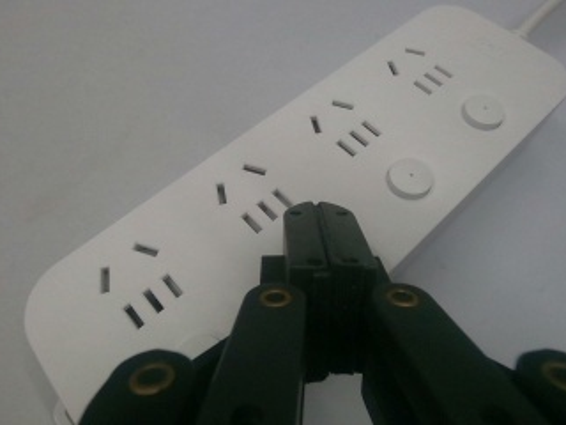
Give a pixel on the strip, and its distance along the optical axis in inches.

(191,231), 4.5 inches

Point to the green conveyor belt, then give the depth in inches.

I can't tell, because I don't see any green conveyor belt.

